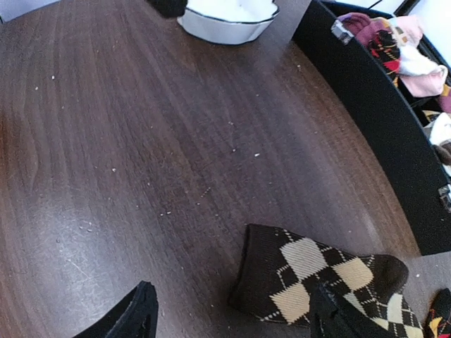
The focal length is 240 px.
Which side of the white bowl at (213, 29) are the jaws on in the picture, left or right? Format: JSON
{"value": "right"}
For a robot that picked up the black case at (382, 109), which way would it carry it to reach the white bowl at (213, 29), left or right in the frame? Format: JSON
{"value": "left"}
From the gripper's fingertips, is the sock at (285, 264) farther than 75 millimetres away in a straight line? Format: JSON
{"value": true}
